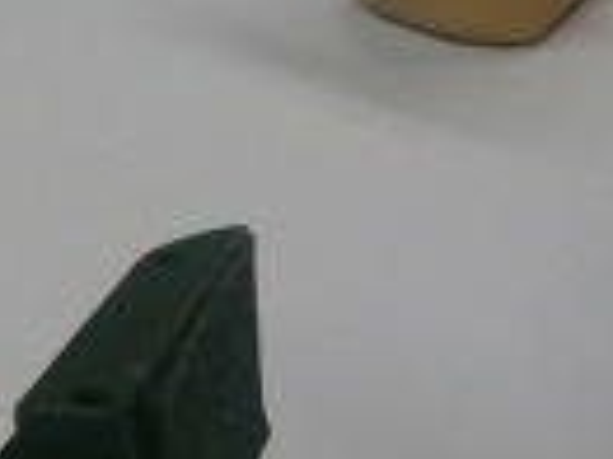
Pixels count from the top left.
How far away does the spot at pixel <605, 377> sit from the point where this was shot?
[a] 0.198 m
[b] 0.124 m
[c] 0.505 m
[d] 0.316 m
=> [a]
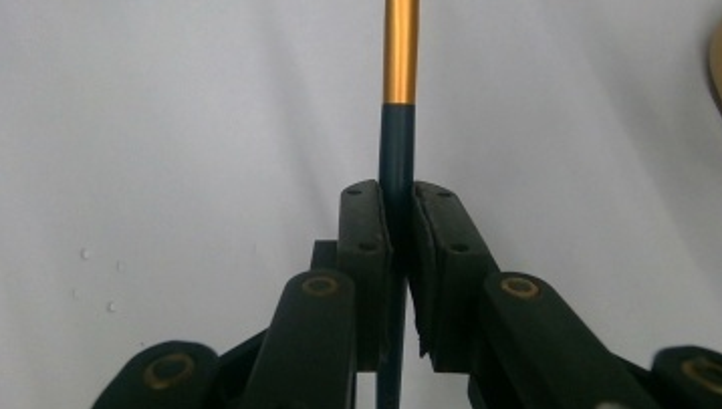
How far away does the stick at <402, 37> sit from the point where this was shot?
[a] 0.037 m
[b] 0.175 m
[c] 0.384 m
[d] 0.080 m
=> [d]
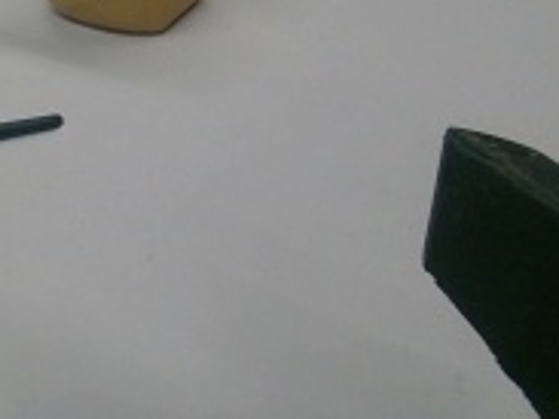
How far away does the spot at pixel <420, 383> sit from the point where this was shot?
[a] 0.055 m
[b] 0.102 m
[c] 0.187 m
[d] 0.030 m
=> [c]
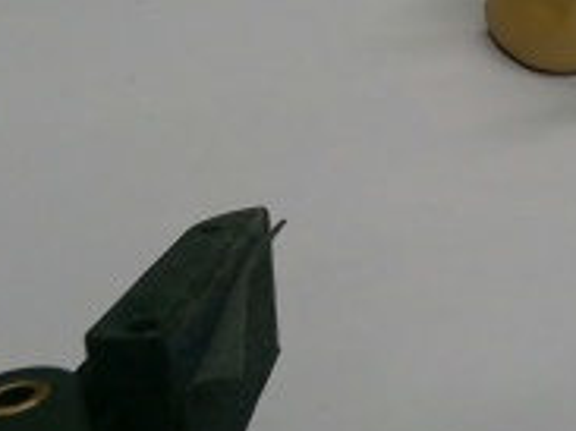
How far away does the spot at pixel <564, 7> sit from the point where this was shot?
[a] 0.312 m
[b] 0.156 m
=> [a]
